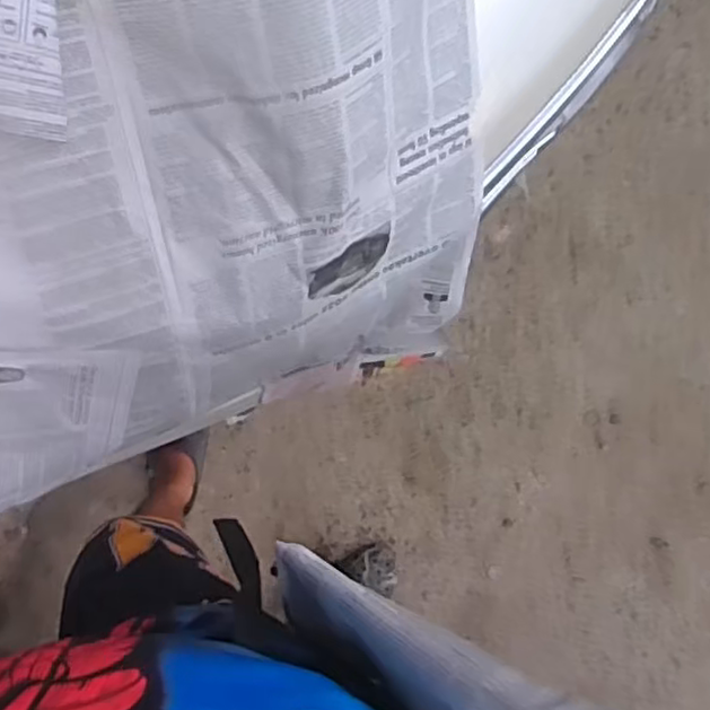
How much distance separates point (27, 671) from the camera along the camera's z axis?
0.310 meters

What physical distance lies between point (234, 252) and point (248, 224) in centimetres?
2.6

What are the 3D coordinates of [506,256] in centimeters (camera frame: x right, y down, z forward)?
(26.3, -18.0, 138.9)

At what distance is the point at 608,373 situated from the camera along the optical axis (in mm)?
1481

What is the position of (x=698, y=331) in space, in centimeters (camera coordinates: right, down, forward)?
(62.6, -4.8, 150.5)

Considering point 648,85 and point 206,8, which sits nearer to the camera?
point 206,8

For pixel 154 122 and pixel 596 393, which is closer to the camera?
pixel 154 122

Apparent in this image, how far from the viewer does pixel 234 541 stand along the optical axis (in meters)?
0.680

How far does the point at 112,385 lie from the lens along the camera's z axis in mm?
617

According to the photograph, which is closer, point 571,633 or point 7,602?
point 7,602

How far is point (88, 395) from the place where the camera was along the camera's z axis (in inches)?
24.12

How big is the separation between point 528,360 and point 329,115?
3.194 ft

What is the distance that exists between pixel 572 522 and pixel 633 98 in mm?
781

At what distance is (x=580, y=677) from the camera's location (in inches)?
59.84

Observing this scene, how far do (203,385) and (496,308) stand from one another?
825mm

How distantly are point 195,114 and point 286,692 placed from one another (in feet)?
1.301

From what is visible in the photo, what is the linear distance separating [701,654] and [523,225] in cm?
90.1

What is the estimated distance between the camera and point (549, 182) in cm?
139.1

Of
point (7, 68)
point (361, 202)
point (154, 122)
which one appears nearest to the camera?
point (7, 68)

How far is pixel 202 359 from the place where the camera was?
63.3 centimetres

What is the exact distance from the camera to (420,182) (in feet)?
2.131

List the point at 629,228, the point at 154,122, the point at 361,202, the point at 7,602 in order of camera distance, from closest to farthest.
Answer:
the point at 154,122 < the point at 361,202 < the point at 7,602 < the point at 629,228

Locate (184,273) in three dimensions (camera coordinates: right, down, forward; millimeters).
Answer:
(-139, -66, 575)
